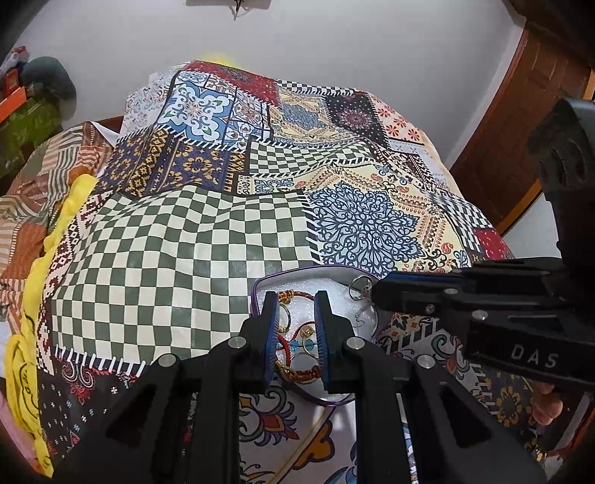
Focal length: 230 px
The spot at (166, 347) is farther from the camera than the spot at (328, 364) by 2.1 inches.
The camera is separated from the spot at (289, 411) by 5.0 inches.
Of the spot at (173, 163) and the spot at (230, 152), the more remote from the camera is the spot at (230, 152).
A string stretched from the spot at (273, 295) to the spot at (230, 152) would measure 11.1 inches.
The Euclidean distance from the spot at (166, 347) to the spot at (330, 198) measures 8.1 inches.
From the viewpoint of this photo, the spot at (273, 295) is 4.6 inches away.
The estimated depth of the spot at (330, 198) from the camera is 9.6 inches.
